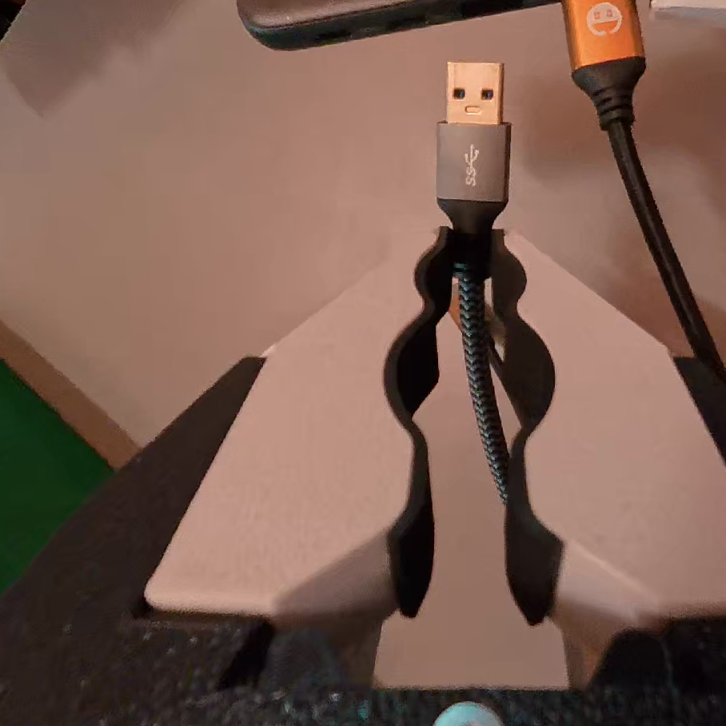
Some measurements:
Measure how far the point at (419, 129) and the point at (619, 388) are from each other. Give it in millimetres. About 216 mm.
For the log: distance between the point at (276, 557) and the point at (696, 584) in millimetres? About 44 mm.
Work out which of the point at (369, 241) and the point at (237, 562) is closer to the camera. The point at (237, 562).
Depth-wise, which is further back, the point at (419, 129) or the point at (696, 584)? The point at (419, 129).
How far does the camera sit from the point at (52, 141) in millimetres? About 347 mm.
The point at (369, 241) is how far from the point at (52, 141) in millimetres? About 176 mm.
